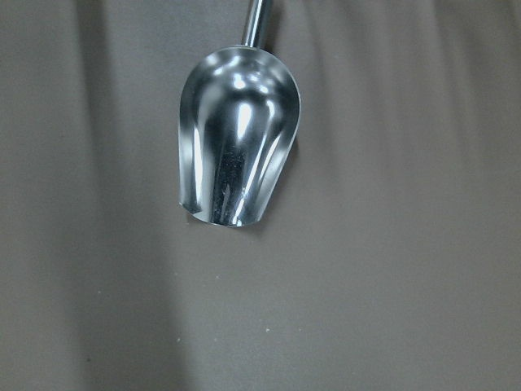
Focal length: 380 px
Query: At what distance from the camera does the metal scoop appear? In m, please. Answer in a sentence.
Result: The metal scoop sits about 0.303 metres away.
